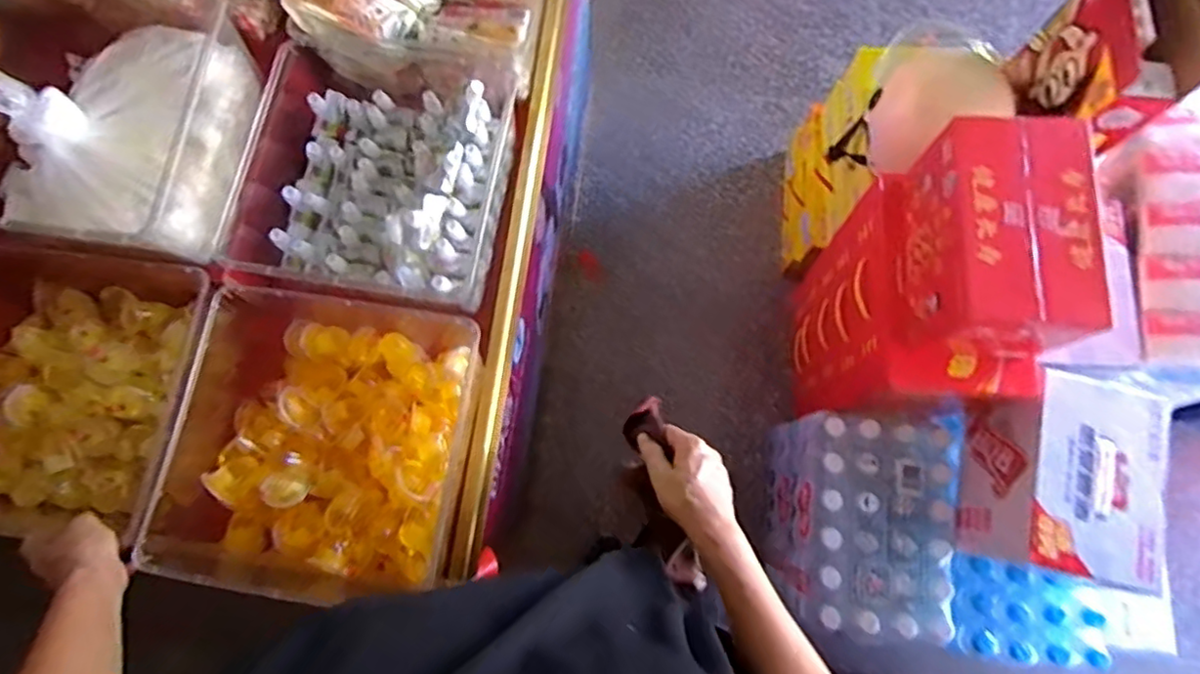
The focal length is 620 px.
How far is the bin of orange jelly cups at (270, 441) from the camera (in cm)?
74.0
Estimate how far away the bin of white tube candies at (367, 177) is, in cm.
77.5
